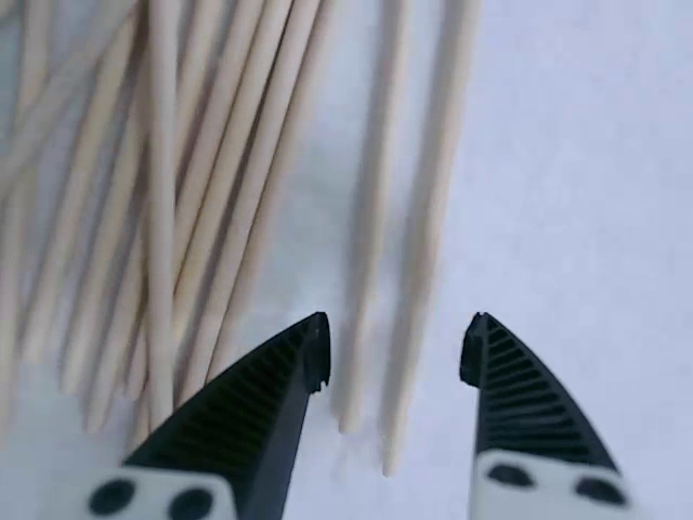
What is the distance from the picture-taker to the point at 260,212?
0.146 m

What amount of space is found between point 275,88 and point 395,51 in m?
0.037

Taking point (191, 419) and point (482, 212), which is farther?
point (482, 212)

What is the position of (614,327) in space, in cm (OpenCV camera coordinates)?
(10.0, 2.7, 17.9)

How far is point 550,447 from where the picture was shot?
83 mm

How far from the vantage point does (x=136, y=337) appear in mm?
152

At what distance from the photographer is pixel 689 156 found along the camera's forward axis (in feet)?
0.528

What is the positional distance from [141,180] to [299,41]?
59 millimetres

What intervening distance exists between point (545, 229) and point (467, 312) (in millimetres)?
38

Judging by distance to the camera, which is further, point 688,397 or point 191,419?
point 688,397

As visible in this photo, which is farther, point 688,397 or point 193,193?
point 688,397

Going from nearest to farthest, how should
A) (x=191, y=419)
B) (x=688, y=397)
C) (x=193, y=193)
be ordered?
(x=191, y=419), (x=193, y=193), (x=688, y=397)

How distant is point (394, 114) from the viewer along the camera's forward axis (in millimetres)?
146

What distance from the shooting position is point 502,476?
0.255 feet

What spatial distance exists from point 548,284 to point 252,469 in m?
0.127

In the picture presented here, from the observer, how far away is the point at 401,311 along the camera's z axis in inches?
6.56

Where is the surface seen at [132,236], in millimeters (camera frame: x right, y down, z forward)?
(-61, -5, 144)

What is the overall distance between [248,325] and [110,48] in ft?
0.288

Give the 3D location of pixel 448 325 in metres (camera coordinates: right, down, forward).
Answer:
(0.038, 0.025, 0.171)

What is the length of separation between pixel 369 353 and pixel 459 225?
0.175 feet

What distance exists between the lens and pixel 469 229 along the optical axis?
0.530 feet

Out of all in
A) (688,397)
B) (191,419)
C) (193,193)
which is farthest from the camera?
(688,397)

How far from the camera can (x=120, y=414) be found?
0.162 metres
